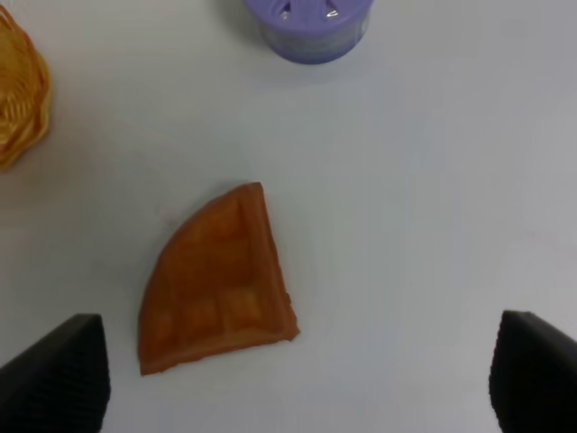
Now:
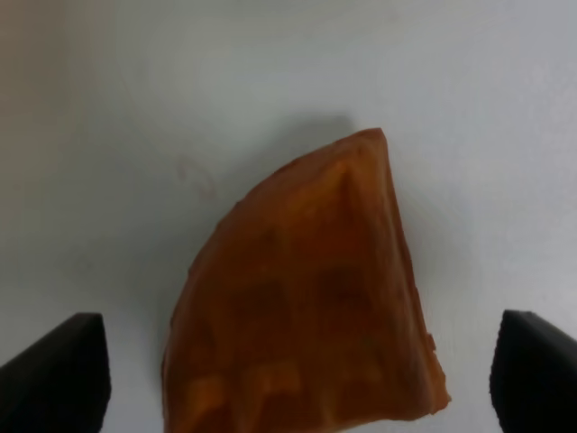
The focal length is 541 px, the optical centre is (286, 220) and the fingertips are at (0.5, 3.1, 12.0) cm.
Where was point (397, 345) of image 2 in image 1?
[265, 290]
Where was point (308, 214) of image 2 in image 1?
[221, 222]
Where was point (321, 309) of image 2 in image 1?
[226, 270]
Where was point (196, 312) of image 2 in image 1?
[161, 271]
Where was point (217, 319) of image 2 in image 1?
[172, 275]
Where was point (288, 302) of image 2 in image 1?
[209, 266]
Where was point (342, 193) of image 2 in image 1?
[239, 214]
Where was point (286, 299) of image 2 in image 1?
[208, 264]
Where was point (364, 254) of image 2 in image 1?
[248, 241]
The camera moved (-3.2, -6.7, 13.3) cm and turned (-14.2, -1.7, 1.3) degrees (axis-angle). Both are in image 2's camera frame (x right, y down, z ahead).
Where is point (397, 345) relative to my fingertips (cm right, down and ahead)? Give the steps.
Same point in image 1: (265, 290)
Lens distortion: small
Without the rotation = (265, 290) rotated by (14.2, 1.7, -1.3) degrees = (281, 156)
Disparity in y = 156 - 345 = -189 px
Pixels from centre = 156 - 220 = -64 px
Depth = (focal length * move down - pixels from centre * move ahead) / disparity = (541 * (-6.7) - (-64) * 13.3) / (-189) = (-3624.7 - (-851.2)) / (-189) = -2773.5 / (-189) = 14.7 cm
Right of the camera = (x - centre x) * depth / focal length = (397 - 286) * 14.7 / 541 = 3.0 cm
Down from the camera = (y - centre y) * depth / focal length = (345 - 220) * 14.7 / 541 = 3.4 cm
From the fingertips = (right, down, depth) - fingertips = (3.0, 3.4, 14.7) - (0.5, 3.1, 12.0) = (2.5, 0.3, 2.7) cm
Between the fingers? no
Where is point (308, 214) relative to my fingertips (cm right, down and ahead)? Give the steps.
Same point in image 1: (221, 222)
Lens distortion: small
Without the rotation = (221, 222) rotated by (14.2, 1.7, -1.3) degrees = (234, 87)
Disparity in y = 87 - 214 = -127 px
Pixels from centre = 87 - 220 = -133 px
Depth = (focal length * move down - pixels from centre * move ahead) / disparity = (541 * (-6.7) - (-133) * 13.3) / (-127) = (-3624.7 - (-1768.9)) / (-127) = -1855.8 / (-127) = 14.6 cm
Right of the camera = (x - centre x) * depth / focal length = (308 - 286) * 14.6 / 541 = 0.6 cm
Down from the camera = (y - centre y) * depth / focal length = (214 - 220) * 14.6 / 541 = -0.2 cm
From the fingertips = (right, down, depth) - fingertips = (0.6, -0.2, 14.6) - (0.5, 3.1, 12.0) = (0.1, -3.3, 2.6) cm
Between the fingers? no
